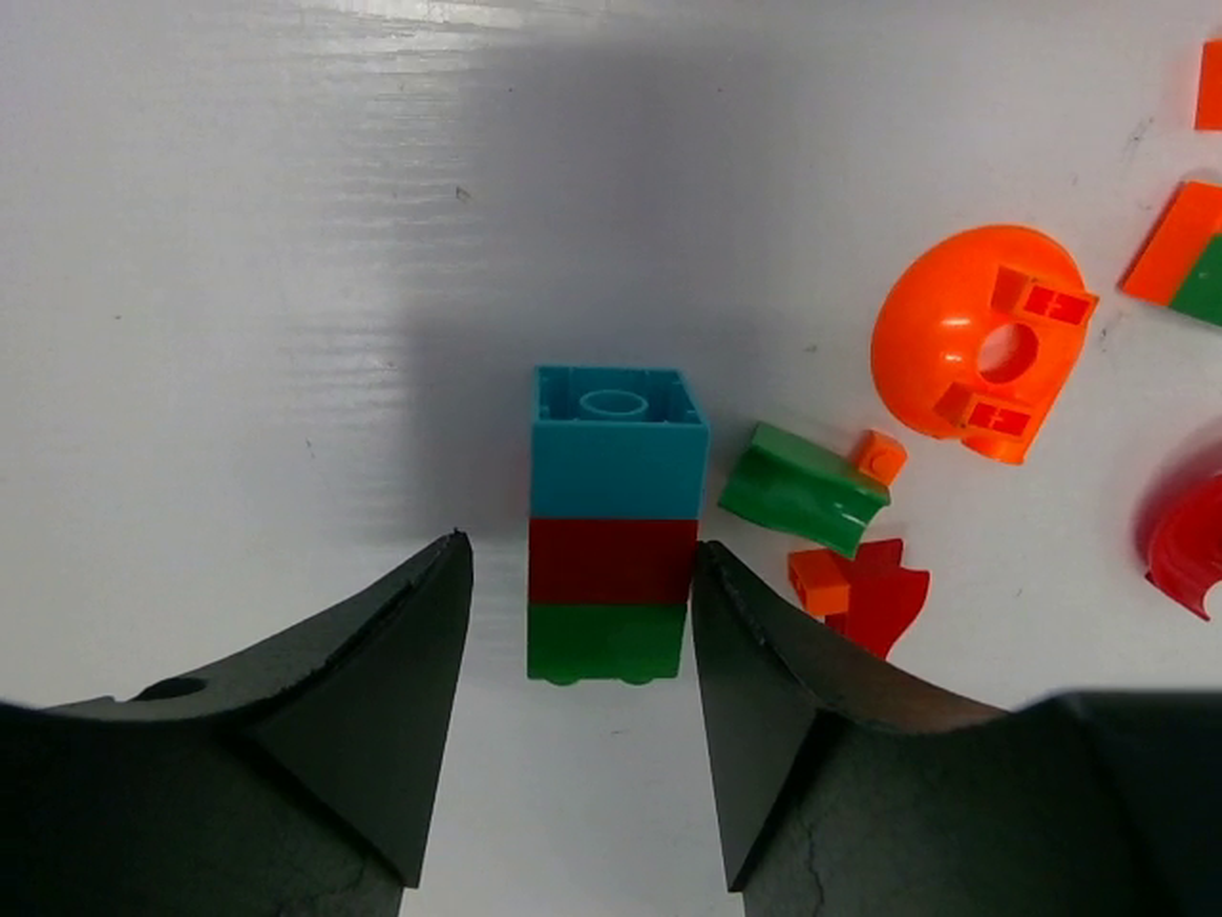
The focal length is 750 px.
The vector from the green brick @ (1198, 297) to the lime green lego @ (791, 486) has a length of 8.9 cm.
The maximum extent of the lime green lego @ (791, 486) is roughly 3.1 cm.
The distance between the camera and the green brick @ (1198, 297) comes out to 14.8 cm.
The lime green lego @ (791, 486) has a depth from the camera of 15.7 cm.
